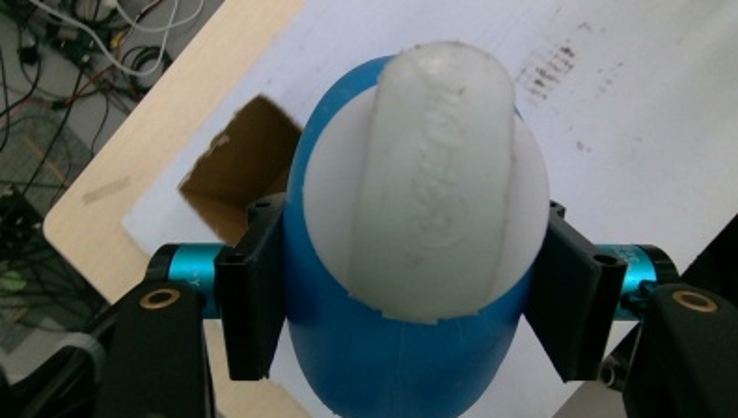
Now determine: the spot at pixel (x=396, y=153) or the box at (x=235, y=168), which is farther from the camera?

the box at (x=235, y=168)

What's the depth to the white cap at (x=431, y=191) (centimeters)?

about 6.6 cm

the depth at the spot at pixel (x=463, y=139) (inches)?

about 2.6 in

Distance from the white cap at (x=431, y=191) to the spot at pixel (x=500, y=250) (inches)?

about 0.7 in

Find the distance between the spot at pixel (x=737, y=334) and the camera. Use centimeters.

about 6.1 cm

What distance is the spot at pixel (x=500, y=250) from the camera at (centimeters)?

about 7.1 cm

